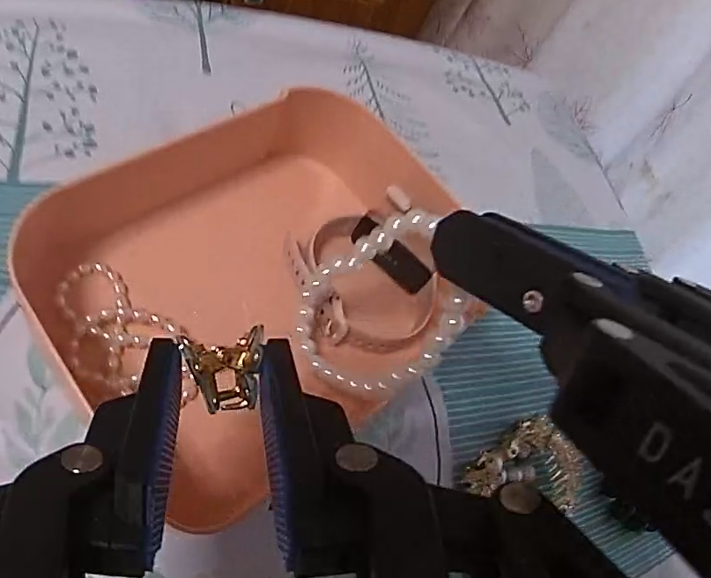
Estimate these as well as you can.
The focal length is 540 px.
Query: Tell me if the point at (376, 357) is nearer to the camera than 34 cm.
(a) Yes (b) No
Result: (a)
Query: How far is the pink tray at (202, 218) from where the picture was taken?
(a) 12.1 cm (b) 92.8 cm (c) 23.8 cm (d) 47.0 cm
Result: (c)
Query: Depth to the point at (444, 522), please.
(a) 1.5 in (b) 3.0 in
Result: (b)
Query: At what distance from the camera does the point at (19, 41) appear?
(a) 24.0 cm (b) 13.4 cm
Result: (a)
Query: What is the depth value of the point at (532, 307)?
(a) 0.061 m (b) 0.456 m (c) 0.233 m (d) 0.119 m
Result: (d)
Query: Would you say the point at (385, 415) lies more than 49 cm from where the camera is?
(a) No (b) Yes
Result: (a)
